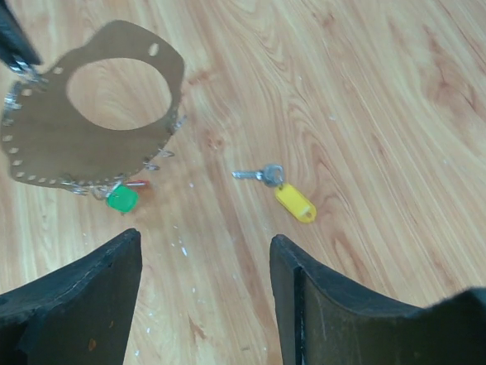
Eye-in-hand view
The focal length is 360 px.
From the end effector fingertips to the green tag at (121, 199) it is two hundred nineteen millimetres.
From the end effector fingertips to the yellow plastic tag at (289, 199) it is two hundred twenty-five millimetres.
